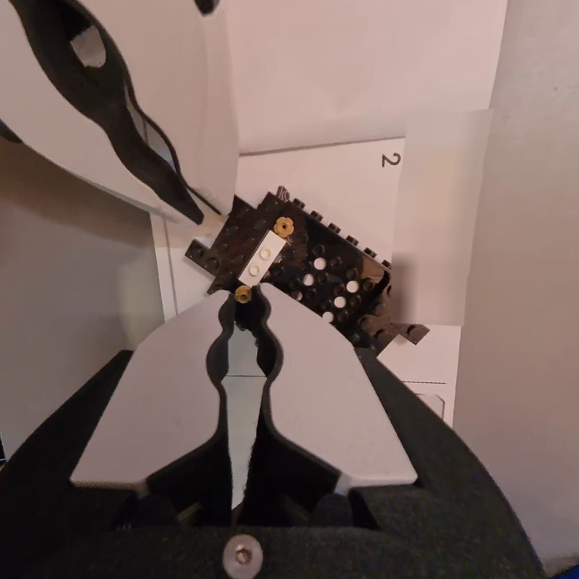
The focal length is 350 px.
camera distance: point x=308, y=3 less than point x=444, y=369? Write 1 for yes and 0 for no.

1

Report the depth value at the black brick assembly at pixel x=332, y=257.

144 millimetres

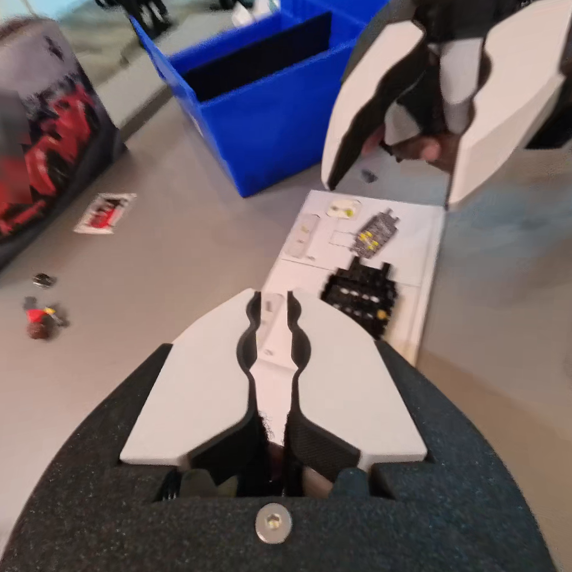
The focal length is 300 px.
camera distance: the black brick assembly at pixel x=359, y=299 less than the small printed card at pixel x=105, y=213? Write 1 for yes and 0 for no.

1

Report the depth value at the grey table at pixel x=148, y=303.

274 millimetres

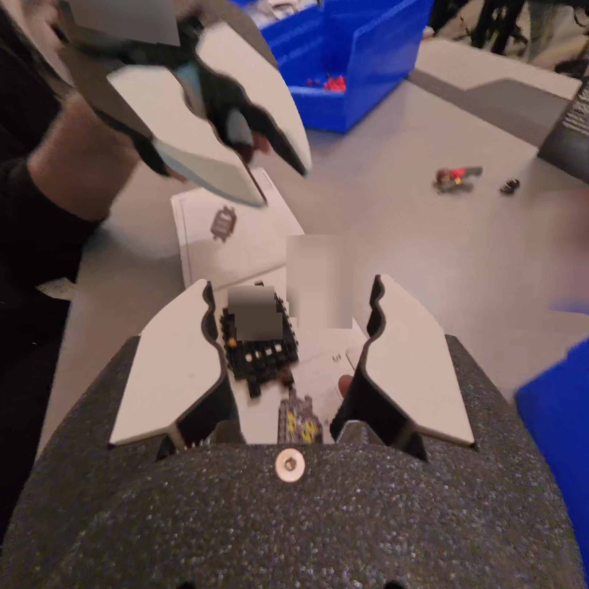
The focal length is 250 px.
camera distance: the black brick assembly at pixel x=261, y=353 less than point x=463, y=39? Write 1 for yes and 0 for no.

1

Report the depth value at point x=549, y=40.

1780 millimetres

